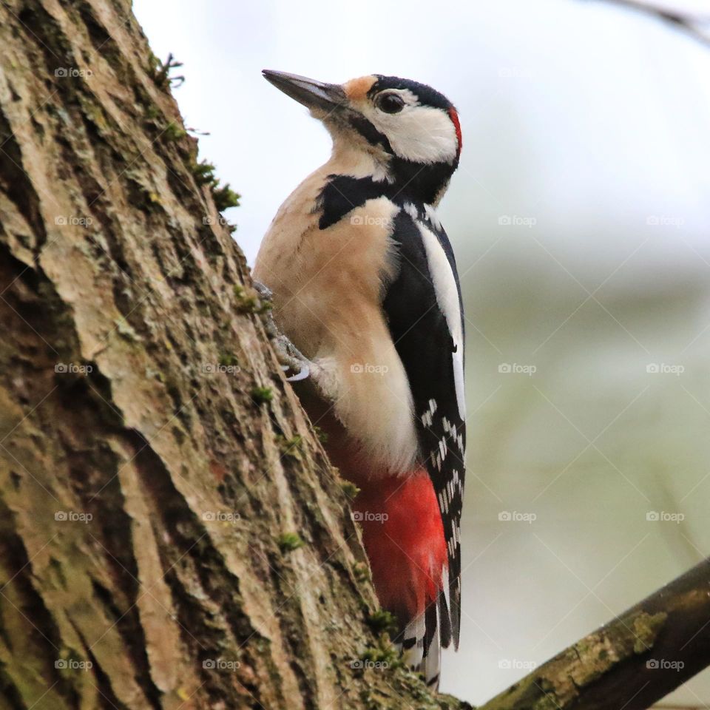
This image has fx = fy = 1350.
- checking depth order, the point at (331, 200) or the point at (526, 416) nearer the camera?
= point at (331, 200)
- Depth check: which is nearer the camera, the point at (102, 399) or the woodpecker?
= point at (102, 399)
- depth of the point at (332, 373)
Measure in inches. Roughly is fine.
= 17
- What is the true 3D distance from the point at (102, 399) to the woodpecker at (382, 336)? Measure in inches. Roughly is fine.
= 7
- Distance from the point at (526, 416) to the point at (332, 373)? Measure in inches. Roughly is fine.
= 9
